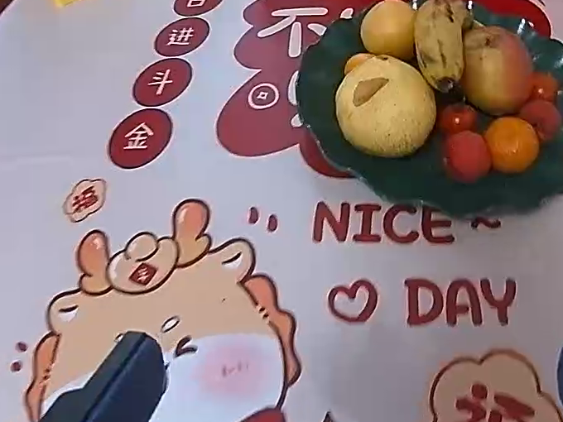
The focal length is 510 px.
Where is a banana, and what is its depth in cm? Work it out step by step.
Pixel: (439, 40)
Opposite edges: (413, 37), (463, 46)
Apparent size = √((463 − 413)² + (46 − 37)²) = 51 px
Physical size ≈ 3.5 cm
Distance from the camera = focal length × physical size ÷ apparent size = 510 × 3.5 ÷ 51 = 35.0 cm
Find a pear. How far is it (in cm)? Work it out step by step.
Pixel: (385, 107)
Opposite edges: (335, 99), (436, 114)
Apparent size = √((436 − 335)² + (114 − 99)²) = 102 px
Physical size ≈ 6.8 cm
Distance from the camera = focal length × physical size ÷ apparent size = 510 × 6.8 ÷ 102 = 34.0 cm
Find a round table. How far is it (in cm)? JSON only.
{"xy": [27, 136], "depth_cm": 38.4}
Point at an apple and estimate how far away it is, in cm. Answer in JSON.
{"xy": [497, 65], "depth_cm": 34.0}
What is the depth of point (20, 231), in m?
0.326
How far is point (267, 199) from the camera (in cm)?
34.4
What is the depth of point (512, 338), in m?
0.284
